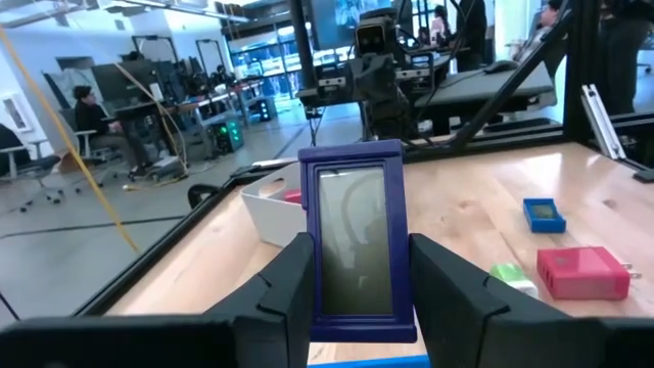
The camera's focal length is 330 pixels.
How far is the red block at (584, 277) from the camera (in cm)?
31.1
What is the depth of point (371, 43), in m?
0.512
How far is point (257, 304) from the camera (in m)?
0.062
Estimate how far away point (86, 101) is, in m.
4.373
